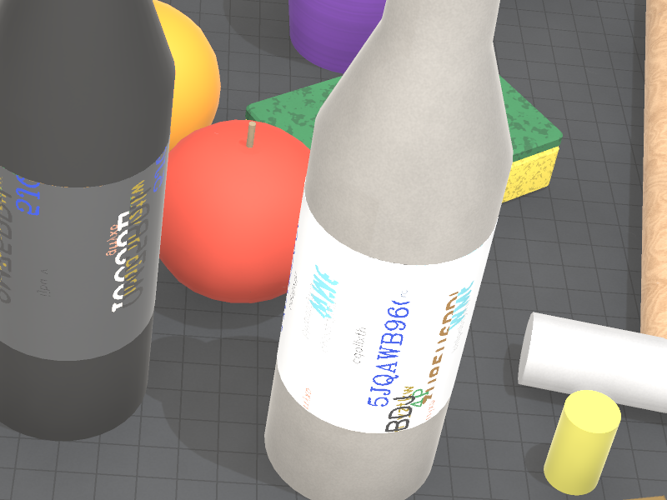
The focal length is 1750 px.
please estimate depth for the cylinder at 582,442 59.1cm
Would you say pixel 589,387 sits under 32cm away from the camera? no
What's the length of the vector from pixel 468,343 to the cylinder at 582,442? 8.0cm
How far off is pixel 468,343 from whoever took this picture? 65.7cm
what depth is pixel 261,111 at 69.7cm
distance camera pixel 63,394 58.0cm
Estimate the camera's range to pixel 177,46. 66.7cm
How far away does pixel 459,373 sit from the point where this was shot? 64.5cm
